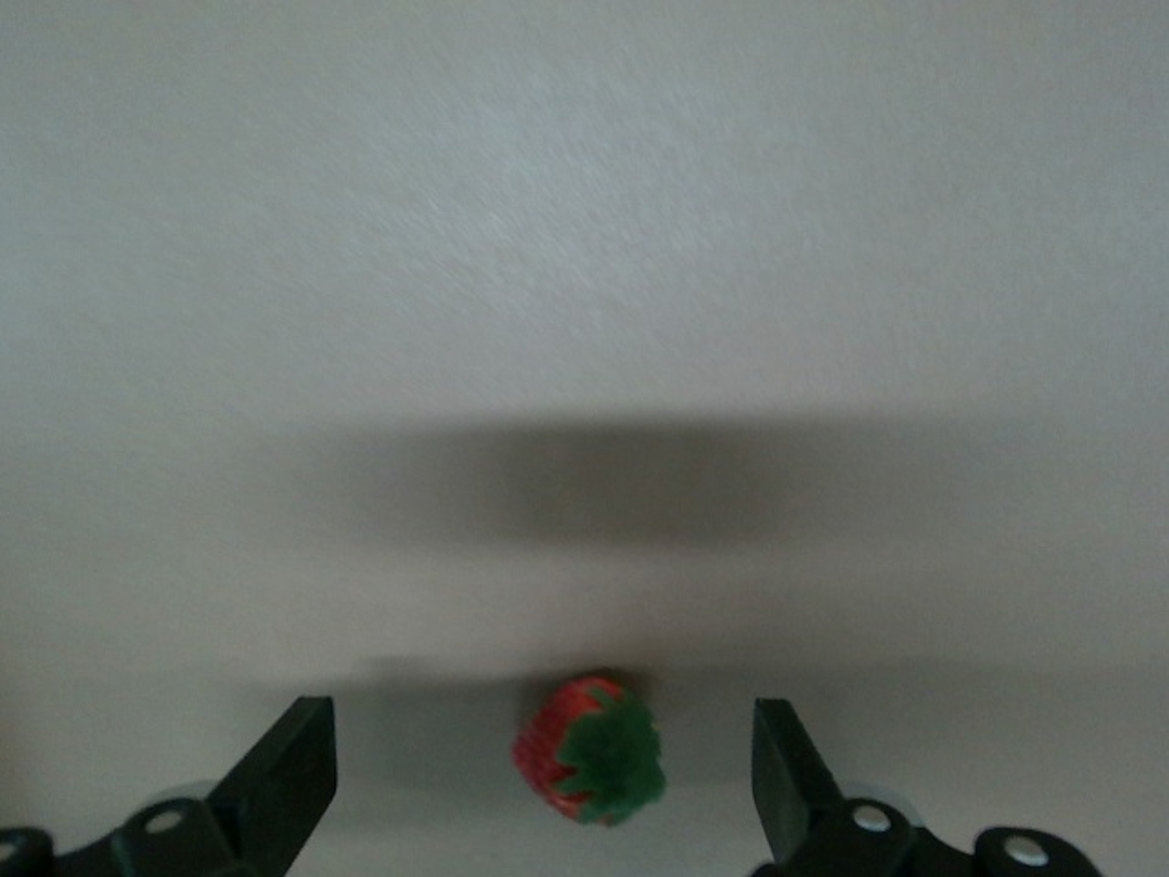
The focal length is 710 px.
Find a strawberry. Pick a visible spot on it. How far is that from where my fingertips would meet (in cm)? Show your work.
Where the fingertips would meet: pixel (545, 714), depth ≈ 16.4 cm
Strawberry: pixel (587, 753), depth ≈ 15.7 cm
Ahead = object depth − fingertip depth = 15.7 − 16.4 = -0.7 cm
Right of the fingertips ≈ 1.0 cm
Down from the fingertips ≈ 0.6 cm
Distance = √(ahead² + right² + down²) = √((-0.7)² + 1.0² + 0.6²) = 1.4 cm
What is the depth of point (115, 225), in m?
0.160
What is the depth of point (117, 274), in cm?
16.2
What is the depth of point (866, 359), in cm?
15.8
